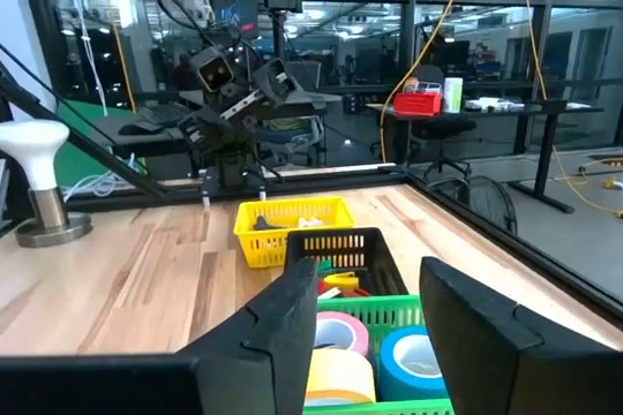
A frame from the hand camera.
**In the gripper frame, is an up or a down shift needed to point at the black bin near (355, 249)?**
down

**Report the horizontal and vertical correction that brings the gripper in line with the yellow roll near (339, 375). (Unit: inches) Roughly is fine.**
0 to the left; 4 down

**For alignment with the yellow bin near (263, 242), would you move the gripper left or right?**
left

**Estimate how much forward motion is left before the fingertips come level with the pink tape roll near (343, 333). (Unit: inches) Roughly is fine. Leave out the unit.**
5

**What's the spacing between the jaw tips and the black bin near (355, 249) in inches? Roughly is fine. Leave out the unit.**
14

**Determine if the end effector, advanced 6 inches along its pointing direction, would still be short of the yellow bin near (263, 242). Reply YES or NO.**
YES.

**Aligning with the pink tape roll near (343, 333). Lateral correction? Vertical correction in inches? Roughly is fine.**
0 to the left; 5 down

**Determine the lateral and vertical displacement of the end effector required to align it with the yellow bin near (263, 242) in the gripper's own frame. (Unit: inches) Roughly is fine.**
4 to the left; 6 down

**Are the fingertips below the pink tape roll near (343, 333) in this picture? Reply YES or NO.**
NO.

